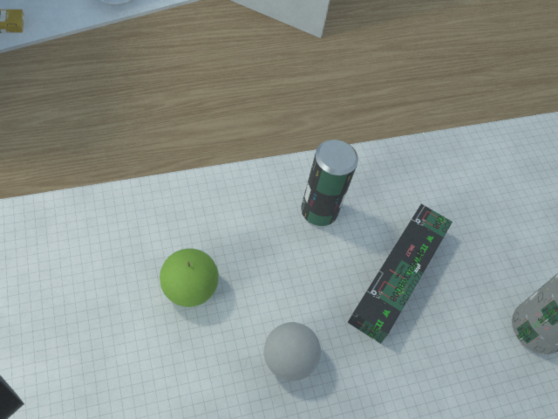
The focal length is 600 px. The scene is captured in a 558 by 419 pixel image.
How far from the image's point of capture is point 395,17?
2.19m

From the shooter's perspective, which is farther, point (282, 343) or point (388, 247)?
point (388, 247)

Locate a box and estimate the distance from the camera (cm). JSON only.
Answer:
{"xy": [399, 274], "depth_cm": 76.6}

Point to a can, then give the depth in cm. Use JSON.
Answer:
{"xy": [329, 182], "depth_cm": 73.4}

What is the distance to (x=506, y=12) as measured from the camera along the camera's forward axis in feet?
7.48

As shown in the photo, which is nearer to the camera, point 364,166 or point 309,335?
point 309,335

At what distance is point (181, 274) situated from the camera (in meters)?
0.70

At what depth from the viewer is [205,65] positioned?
6.479 feet

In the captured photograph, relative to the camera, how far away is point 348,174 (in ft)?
2.38

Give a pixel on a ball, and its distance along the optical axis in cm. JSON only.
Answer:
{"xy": [292, 351], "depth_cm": 66.9}

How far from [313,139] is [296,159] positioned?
3.258 ft

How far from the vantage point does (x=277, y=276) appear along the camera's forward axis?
2.577 ft

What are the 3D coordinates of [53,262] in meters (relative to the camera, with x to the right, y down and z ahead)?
(-0.285, 0.067, 0.762)

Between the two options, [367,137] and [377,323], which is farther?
[367,137]

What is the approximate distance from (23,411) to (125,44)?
5.056 feet

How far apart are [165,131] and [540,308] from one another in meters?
1.33

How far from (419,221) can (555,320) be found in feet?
0.68

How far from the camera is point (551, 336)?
2.360 ft

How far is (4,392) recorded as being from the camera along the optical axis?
274 mm

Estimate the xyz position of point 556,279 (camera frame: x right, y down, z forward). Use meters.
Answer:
(0.318, 0.080, 0.688)
